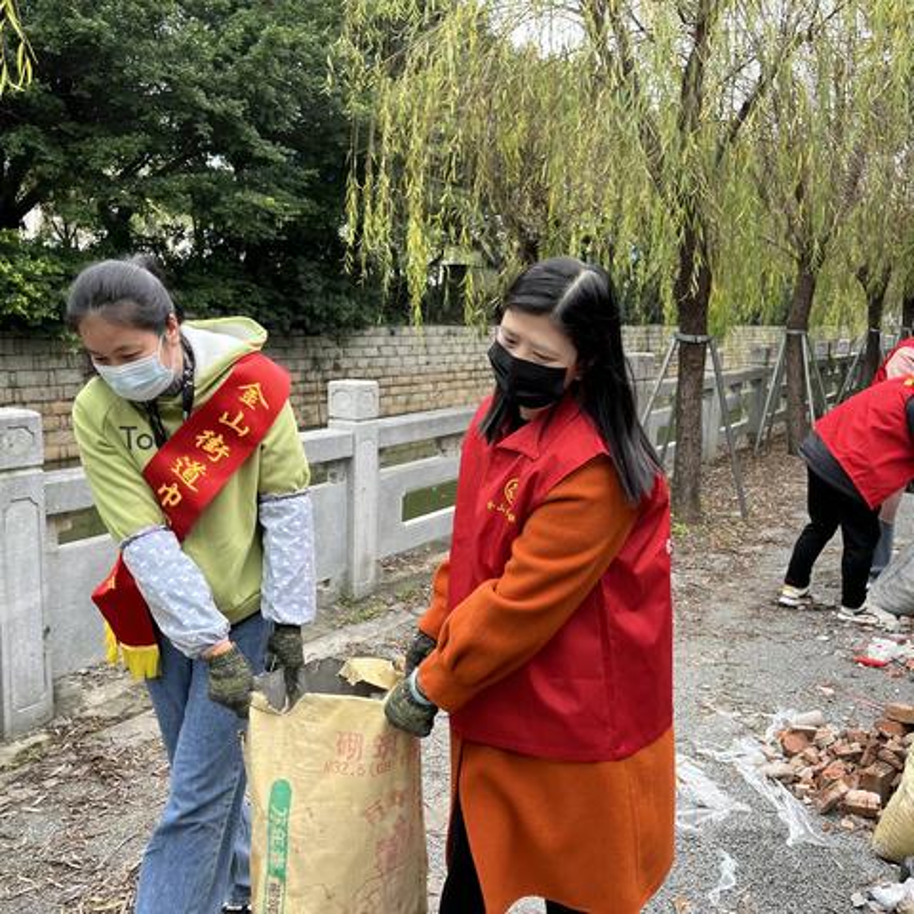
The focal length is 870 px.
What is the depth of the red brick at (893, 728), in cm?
310.5
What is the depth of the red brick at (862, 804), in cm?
278.3
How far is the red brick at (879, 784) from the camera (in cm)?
288.3
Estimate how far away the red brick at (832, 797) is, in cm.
283.0
